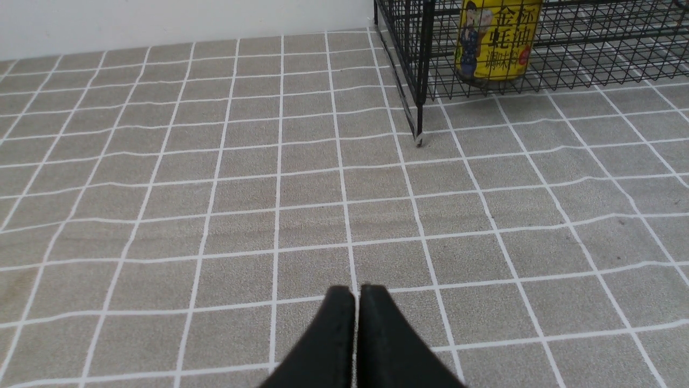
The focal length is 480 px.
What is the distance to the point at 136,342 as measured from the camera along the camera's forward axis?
0.878ft

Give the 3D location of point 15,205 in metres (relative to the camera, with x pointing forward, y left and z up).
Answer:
(0.356, 0.242, -0.004)

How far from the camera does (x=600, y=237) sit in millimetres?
311

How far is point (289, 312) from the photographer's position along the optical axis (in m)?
0.279

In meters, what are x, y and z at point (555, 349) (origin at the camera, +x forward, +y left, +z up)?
(0.255, -0.109, -0.078)

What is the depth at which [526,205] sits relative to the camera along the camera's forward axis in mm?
336

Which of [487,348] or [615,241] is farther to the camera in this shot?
[615,241]

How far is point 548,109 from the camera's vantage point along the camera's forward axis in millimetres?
423

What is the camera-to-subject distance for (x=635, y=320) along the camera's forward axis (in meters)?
0.267

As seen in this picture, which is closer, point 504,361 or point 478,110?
point 504,361

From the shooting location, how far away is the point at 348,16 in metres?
0.551

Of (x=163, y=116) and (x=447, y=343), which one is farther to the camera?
(x=163, y=116)

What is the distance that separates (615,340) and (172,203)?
293mm

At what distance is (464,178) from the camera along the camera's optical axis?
0.360m

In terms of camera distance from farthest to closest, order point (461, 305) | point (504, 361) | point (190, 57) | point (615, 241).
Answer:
point (190, 57), point (615, 241), point (461, 305), point (504, 361)

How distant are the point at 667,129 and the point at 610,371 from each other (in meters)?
0.242

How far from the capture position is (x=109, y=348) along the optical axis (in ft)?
0.871

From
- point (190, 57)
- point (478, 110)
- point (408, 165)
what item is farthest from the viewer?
point (190, 57)

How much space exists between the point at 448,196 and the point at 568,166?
0.316 ft

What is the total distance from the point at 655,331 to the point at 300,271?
0.654 feet

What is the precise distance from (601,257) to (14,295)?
1.172ft

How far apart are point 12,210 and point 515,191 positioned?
0.363 meters

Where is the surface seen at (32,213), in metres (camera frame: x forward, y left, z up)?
(0.350, 0.225, -0.009)
